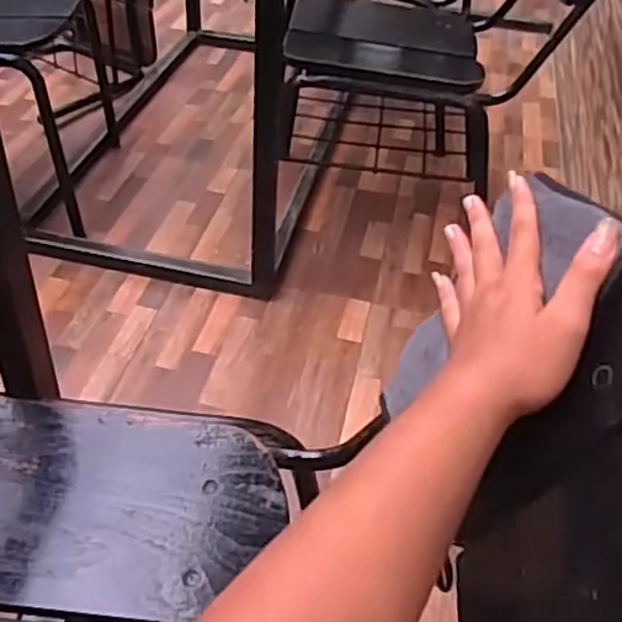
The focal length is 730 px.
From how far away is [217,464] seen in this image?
0.680m

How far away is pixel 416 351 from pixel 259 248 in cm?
83.3

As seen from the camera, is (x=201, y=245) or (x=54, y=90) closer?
(x=201, y=245)

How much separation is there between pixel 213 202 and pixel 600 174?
82.4 cm

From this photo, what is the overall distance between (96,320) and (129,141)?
0.652 m

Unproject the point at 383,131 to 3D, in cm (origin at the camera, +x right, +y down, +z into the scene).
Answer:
(18.4, -45.7, 183.0)

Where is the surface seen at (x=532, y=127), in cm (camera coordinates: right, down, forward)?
(60.0, -50.0, 197.5)

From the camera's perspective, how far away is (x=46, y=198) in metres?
1.523

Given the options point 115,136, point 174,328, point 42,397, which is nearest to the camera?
point 42,397

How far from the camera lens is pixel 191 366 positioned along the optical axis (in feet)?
4.279

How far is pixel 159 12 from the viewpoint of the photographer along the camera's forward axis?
245.2cm

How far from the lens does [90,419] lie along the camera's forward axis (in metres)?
0.693

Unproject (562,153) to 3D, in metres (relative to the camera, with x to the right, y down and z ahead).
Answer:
(0.652, -0.412, 1.902)

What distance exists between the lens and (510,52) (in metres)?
2.334

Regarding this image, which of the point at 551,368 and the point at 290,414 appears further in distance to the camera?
the point at 290,414

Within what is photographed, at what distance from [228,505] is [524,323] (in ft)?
1.138

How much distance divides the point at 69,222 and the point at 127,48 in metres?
0.705

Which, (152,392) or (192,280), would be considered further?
(192,280)

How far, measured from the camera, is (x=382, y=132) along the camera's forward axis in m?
1.851

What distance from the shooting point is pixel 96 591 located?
0.593 meters

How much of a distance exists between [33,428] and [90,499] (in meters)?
0.093

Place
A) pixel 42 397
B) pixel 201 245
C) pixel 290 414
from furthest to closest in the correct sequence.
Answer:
1. pixel 201 245
2. pixel 290 414
3. pixel 42 397

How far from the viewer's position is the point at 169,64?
209.6 cm
